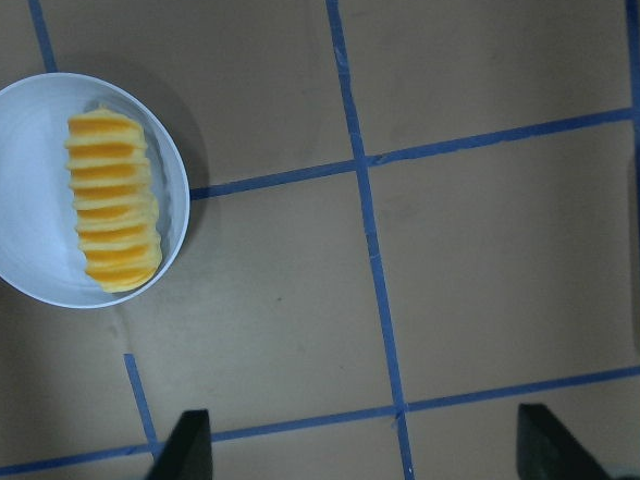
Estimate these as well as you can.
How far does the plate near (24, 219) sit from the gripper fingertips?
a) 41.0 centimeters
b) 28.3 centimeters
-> a) 41.0 centimeters
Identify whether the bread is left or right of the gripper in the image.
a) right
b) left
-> b) left
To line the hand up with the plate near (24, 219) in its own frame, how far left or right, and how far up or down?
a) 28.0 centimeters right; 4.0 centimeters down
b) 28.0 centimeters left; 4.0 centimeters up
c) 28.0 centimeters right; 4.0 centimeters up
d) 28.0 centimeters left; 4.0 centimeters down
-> b) 28.0 centimeters left; 4.0 centimeters up
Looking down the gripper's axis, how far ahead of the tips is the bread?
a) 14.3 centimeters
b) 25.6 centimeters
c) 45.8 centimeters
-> b) 25.6 centimeters
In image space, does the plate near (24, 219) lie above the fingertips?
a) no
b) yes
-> b) yes
